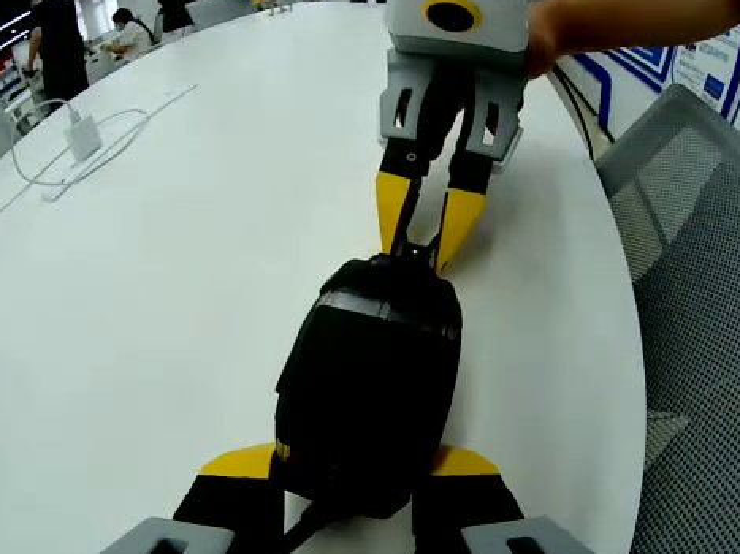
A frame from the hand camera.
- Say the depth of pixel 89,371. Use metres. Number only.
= 0.149
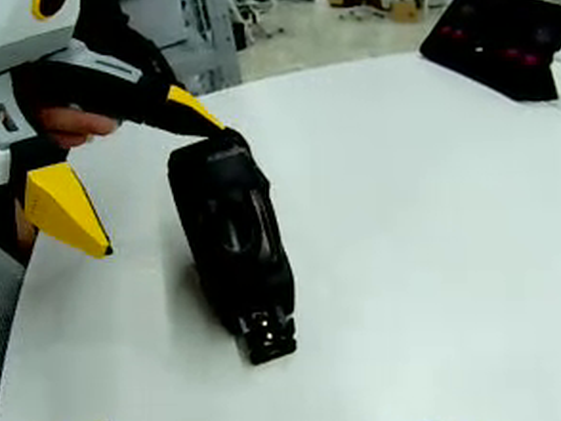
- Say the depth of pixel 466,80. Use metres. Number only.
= 0.428
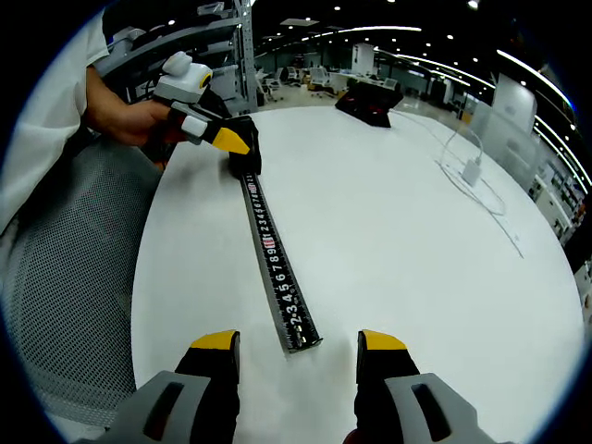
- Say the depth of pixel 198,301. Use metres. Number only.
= 0.158
